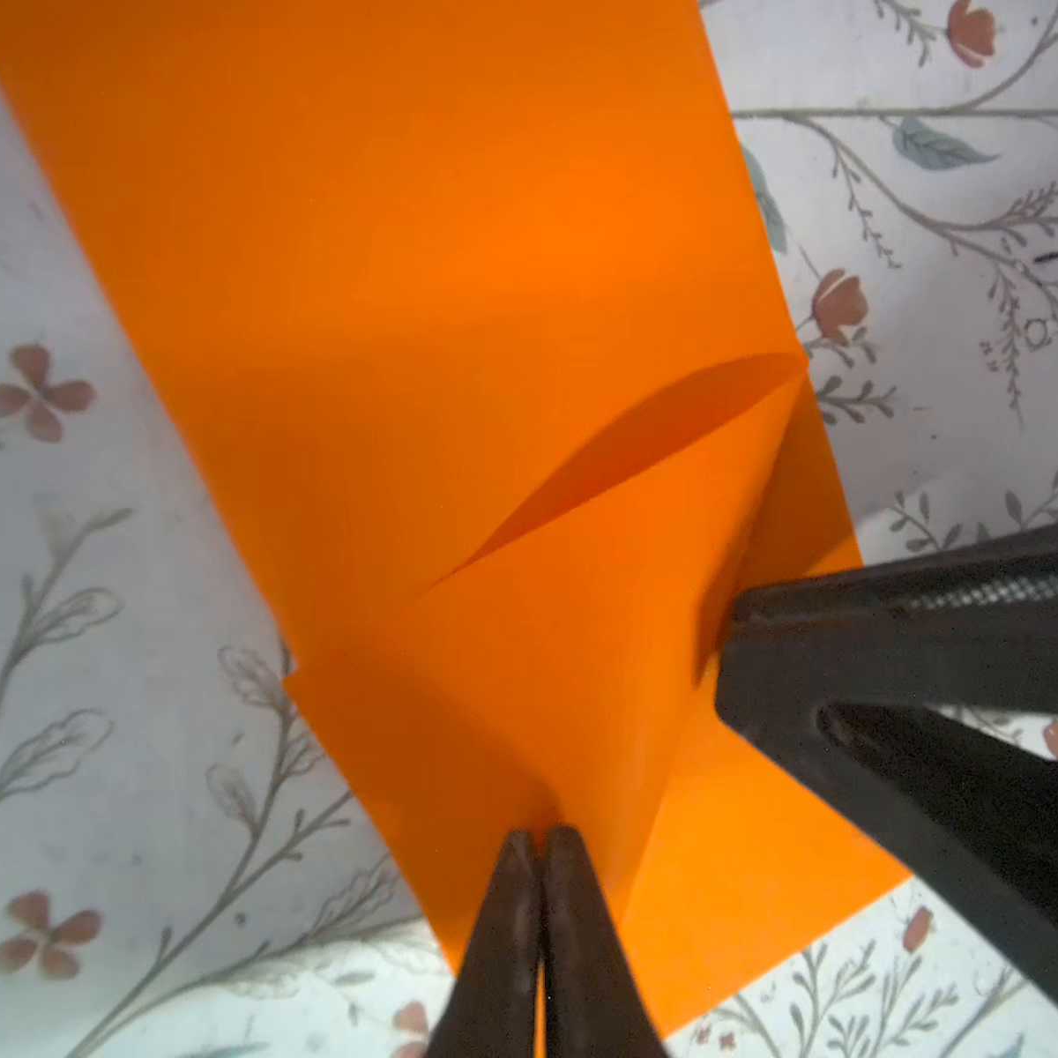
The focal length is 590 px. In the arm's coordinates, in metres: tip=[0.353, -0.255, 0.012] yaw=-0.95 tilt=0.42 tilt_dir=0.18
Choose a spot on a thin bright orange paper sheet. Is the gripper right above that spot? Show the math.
Thin bright orange paper sheet: at (413, 214)
Spot straight below the gripper: (531, 826)
Error right in the image ≈ -0.018 m
Error up in the image ≈ 0.095 m
Image right, in the arm's axes = (cos(yaw), sin(yaw)) = (cos(-0.95), sin(-0.95)) = (0.582, -0.813)
Image up, in the arm's axes = (-sin(yaw), cos(yaw)) = (0.813, 0.582)
Move = error right * image right + error up * image up = -0.018 * (0.582, -0.813) + 0.095 * (0.813, 0.582) = (0.067, 0.070) m
Goal = tip + move = (0.353, -0.255) + (0.067, 0.070) = (0.420, -0.185) m
Length of the move = sqrt(0.067^2 + 0.070^2) = 0.097 m
Lined up (within 0.02 m)? 0.097 >= 0.02, so no
